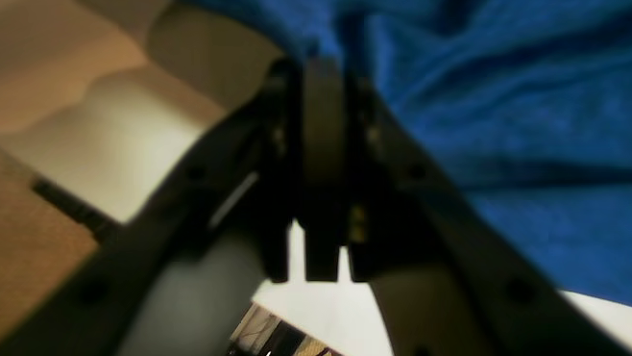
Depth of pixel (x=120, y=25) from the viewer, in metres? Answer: 0.143m.
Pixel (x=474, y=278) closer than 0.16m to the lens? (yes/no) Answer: Yes.
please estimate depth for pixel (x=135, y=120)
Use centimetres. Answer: 15.1cm.
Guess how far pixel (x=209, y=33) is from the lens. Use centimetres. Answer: 15.0cm.
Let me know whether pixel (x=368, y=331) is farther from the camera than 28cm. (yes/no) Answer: No.
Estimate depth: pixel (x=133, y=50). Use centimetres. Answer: 14.6cm.
